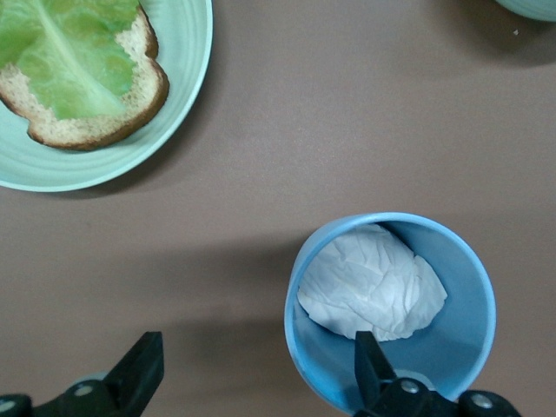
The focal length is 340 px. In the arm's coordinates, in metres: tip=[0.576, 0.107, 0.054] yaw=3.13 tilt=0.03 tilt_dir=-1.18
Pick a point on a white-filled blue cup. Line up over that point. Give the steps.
White-filled blue cup: pixel (448, 352)
Going straight down, the gripper lands at: (266, 298)
Gap right in the image ~ 0.082 m
Gap up in the image ~ 0.002 m
Image right, in the arm's axes = (cos(yaw), sin(yaw)) = (cos(3.13), sin(3.13)) = (-1.000, 0.012)
Image up, in the arm's axes = (-sin(yaw), cos(yaw)) = (-0.012, -1.000)
Move = gap right * image right + gap up * image up = 0.082 * (-1.000, 0.012) + 0.002 * (-0.012, -1.000) = (-0.082, -0.001) m
Target = tip + move = (0.576, 0.107) + (-0.082, -0.001) = (0.494, 0.106) m
Distance to move = sqrt((-0.082)**2 + (-0.001)**2) = 0.082 m
Lined up to begin with (within 0.02 m)? 0.082 >= 0.02, so no
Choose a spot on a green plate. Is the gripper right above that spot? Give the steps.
Green plate: pixel (31, 167)
Going straight down, the gripper lands at: (266, 298)
Gap right in the image ~ -0.146 m
Gap up in the image ~ 0.090 m
Image right, in the arm's axes = (cos(yaw), sin(yaw)) = (cos(3.13), sin(3.13)) = (-1.000, 0.012)
Image up, in the arm's axes = (-sin(yaw), cos(yaw)) = (-0.012, -1.000)
Move = gap right * image right + gap up * image up = -0.146 * (-1.000, 0.012) + 0.090 * (-0.012, -1.000) = (0.145, -0.092) m
Target = tip + move = (0.576, 0.107) + (0.145, -0.092) = (0.721, 0.015) m
Distance to move = sqrt(0.145**2 + (-0.092)**2) = 0.172 m
Lined up (within 0.02 m)? 0.172 >= 0.02, so no
